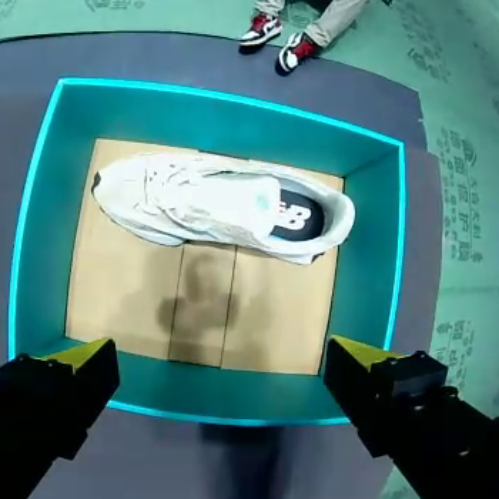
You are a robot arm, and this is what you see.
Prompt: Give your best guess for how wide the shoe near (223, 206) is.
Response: About 89 mm

